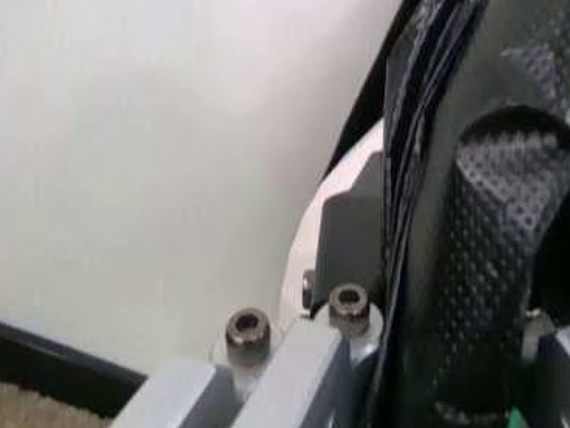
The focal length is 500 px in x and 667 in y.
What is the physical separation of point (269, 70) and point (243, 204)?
98 millimetres

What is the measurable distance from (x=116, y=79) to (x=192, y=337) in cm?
20.4

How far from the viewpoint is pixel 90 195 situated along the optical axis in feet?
1.485

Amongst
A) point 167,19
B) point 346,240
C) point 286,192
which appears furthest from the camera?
point 286,192

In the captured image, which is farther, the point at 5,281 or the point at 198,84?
the point at 5,281

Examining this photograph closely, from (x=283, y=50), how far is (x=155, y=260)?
0.190 metres

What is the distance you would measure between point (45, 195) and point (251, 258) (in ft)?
0.578

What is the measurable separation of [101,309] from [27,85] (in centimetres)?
16.9

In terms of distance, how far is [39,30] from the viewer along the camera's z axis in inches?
15.63

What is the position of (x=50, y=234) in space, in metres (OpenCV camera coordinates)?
(-0.200, 0.012, 0.467)

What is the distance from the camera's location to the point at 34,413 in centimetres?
51.7

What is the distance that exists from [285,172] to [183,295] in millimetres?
138

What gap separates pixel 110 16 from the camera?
39.3 centimetres

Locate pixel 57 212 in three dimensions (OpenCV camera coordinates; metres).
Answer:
(-0.190, -0.002, 0.459)

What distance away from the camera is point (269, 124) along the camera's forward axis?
430 millimetres

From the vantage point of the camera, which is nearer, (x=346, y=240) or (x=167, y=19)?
(x=346, y=240)

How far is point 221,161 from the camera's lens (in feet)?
1.452

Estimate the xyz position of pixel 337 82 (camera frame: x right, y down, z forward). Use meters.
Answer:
(0.045, -0.083, 0.415)

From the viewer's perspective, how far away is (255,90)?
0.417 metres

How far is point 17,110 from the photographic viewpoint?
0.422m

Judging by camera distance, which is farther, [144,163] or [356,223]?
[144,163]

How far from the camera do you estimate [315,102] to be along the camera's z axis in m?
0.423

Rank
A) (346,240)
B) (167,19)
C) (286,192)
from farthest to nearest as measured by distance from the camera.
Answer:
1. (286,192)
2. (167,19)
3. (346,240)
